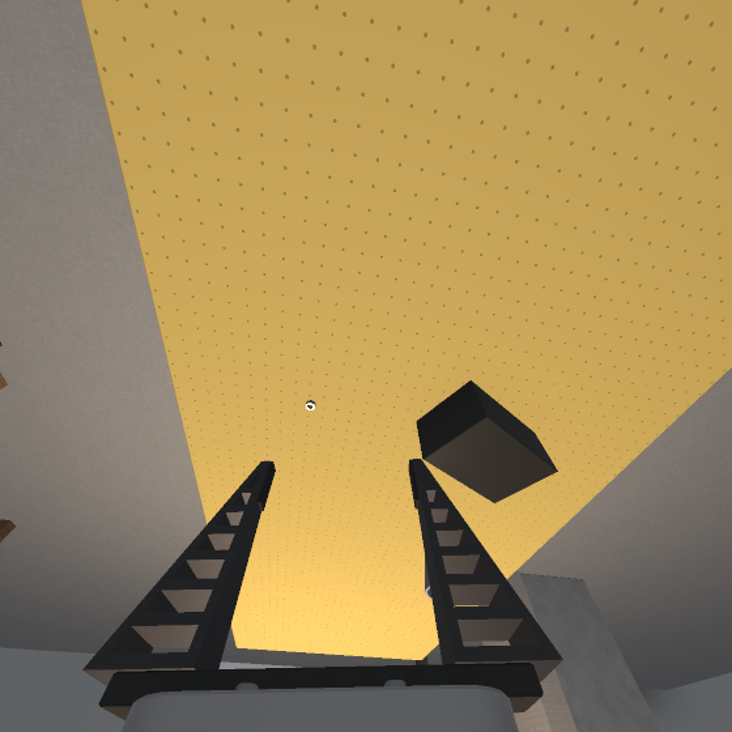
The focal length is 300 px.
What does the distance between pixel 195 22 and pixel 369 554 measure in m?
0.63

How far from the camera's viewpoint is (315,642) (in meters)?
0.80

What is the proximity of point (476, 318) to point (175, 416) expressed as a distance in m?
1.26

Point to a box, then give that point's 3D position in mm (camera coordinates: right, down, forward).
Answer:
(482, 445), at (109, 73, 276)

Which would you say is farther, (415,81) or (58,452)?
(58,452)

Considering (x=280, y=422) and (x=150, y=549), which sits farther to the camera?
(x=150, y=549)

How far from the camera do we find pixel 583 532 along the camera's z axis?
162.1cm

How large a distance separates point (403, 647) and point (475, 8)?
46.16 inches

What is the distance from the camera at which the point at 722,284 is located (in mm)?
242

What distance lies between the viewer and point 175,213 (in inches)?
8.59

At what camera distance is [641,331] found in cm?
26.7

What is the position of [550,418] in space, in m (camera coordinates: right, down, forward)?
(0.205, 0.059, 0.328)

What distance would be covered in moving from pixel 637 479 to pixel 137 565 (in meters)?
2.88

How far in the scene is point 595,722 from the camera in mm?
1412

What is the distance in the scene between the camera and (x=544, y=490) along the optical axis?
0.40 meters

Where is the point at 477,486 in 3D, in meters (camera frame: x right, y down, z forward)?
(0.118, 0.127, 0.312)

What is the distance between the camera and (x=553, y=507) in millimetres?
426

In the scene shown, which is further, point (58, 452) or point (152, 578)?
point (152, 578)
